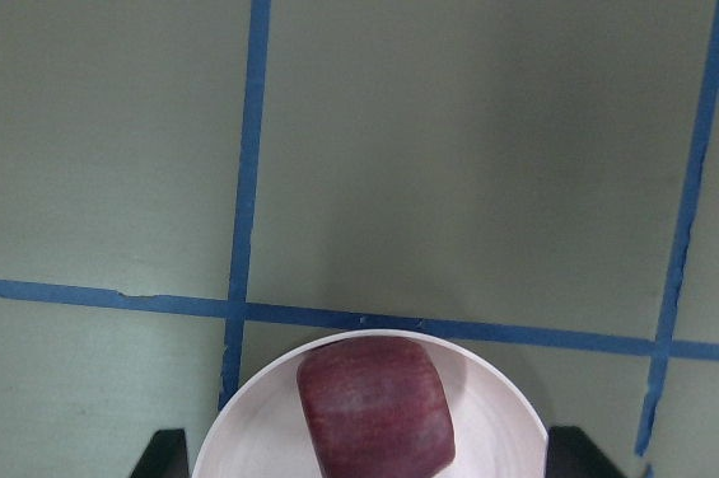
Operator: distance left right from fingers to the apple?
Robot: 0.8 cm to the right.
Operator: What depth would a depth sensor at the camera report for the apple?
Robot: About 25.7 cm from the camera.
